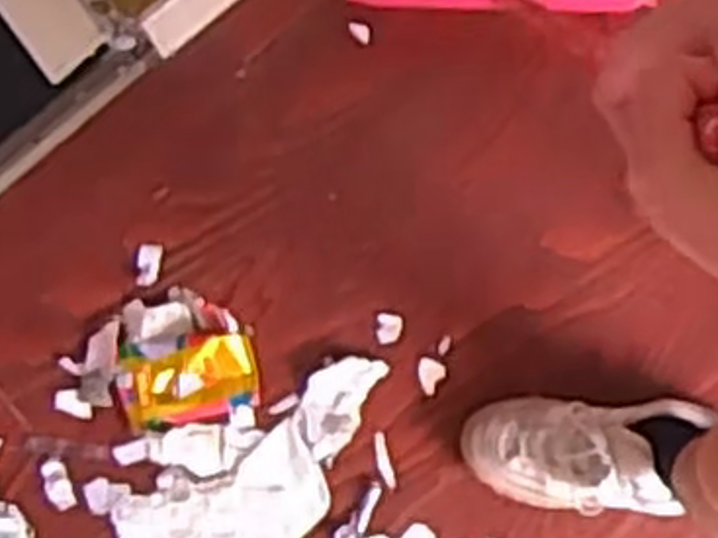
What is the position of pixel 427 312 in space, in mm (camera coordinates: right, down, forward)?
(69, 43, 1352)

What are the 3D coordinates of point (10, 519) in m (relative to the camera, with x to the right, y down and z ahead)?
(-0.342, 0.246, 1.292)

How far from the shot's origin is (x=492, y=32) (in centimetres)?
137.6

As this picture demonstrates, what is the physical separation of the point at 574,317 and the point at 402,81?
0.300 metres

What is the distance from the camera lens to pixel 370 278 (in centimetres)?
135.8

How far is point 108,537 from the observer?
1296 millimetres

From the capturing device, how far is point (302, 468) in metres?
1.310

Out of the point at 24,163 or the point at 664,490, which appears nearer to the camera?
the point at 664,490

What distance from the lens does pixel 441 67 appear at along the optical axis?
1.382 m

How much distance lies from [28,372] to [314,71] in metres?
0.425

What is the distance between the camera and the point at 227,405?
131.2 cm

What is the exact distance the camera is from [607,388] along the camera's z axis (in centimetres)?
132.9

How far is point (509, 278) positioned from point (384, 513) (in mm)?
268

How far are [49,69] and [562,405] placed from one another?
0.629 metres

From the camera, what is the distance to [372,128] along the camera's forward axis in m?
1.378

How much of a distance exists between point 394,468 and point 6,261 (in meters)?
0.441

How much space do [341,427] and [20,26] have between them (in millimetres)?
539

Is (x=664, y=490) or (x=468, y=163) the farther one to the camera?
(x=468, y=163)

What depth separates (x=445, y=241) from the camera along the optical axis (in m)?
1.368

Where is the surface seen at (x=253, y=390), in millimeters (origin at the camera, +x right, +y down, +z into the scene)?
(-105, 120, 1316)
